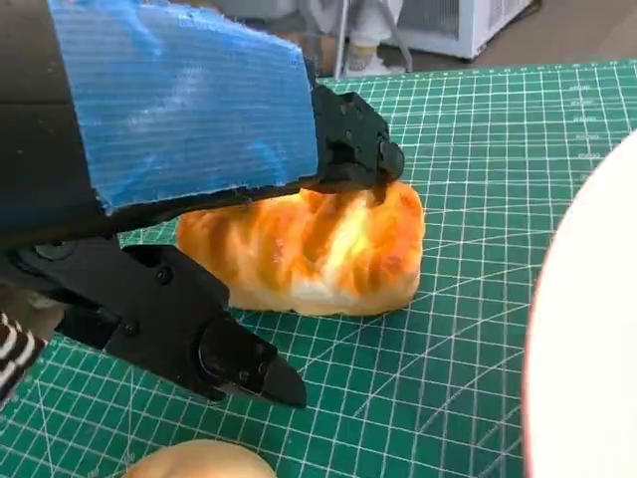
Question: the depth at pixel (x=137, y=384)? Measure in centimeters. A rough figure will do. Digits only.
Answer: 18

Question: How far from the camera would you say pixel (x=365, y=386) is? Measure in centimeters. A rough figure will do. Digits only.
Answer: 15

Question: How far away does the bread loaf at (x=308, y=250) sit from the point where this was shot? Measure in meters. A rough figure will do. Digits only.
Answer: 0.15

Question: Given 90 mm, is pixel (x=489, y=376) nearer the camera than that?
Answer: No

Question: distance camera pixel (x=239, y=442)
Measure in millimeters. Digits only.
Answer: 154

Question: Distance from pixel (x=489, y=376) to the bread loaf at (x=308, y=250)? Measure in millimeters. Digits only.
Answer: 83

